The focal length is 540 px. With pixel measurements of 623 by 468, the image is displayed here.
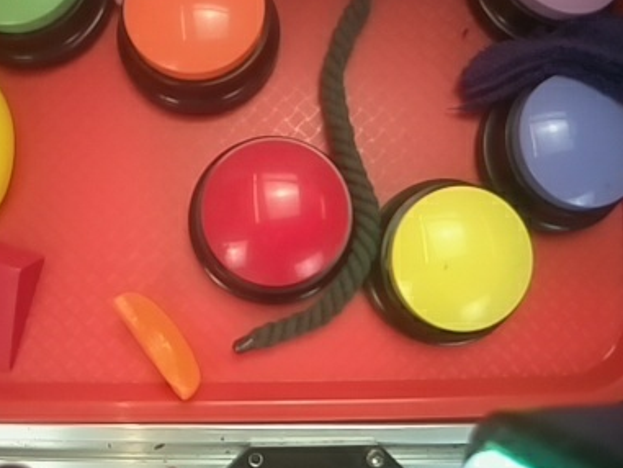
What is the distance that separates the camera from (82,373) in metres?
0.269

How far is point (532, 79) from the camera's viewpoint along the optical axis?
295 mm

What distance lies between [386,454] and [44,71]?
27.7cm

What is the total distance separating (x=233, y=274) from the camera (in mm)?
262

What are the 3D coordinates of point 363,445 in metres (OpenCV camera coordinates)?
(0.027, 0.107, 0.266)

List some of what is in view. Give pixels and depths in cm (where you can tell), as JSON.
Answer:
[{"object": "tray", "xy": [296, 388], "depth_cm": 27.8}, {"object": "orange button", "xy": [195, 15], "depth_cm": 27.0}, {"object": "yellow button", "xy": [455, 257], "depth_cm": 26.7}, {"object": "counter", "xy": [265, 434], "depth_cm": 27.1}, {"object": "red button", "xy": [272, 213], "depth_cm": 25.7}, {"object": "dark rope", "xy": [340, 149]}]

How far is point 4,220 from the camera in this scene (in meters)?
0.279

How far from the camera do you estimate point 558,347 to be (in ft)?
0.984

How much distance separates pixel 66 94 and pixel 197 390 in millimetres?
177

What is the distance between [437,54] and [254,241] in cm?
15.6

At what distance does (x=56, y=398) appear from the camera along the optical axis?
0.261 metres

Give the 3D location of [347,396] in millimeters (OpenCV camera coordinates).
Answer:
(19, 84, 275)

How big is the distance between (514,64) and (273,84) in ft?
0.416

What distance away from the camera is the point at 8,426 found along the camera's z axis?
26.0 cm

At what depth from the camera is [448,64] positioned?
0.319 metres
